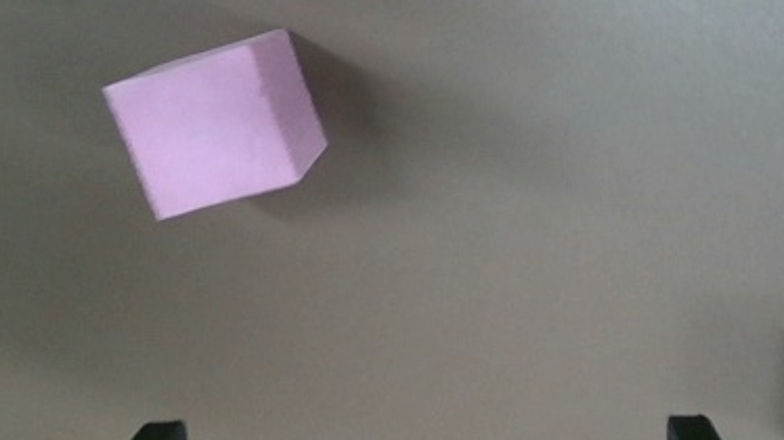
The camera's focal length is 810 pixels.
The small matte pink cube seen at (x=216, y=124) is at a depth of 31.9 centimeters.
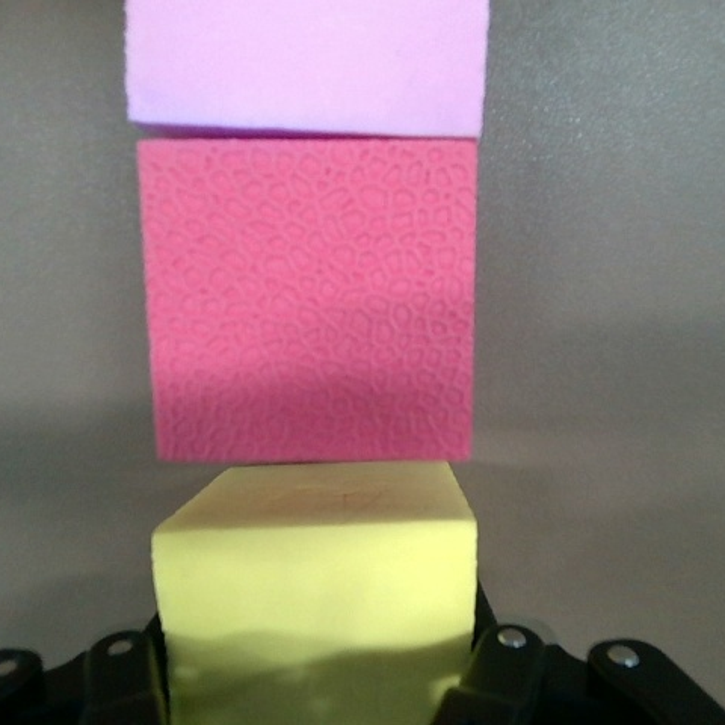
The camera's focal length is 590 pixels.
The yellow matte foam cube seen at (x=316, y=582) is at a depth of 10.7 centimeters.
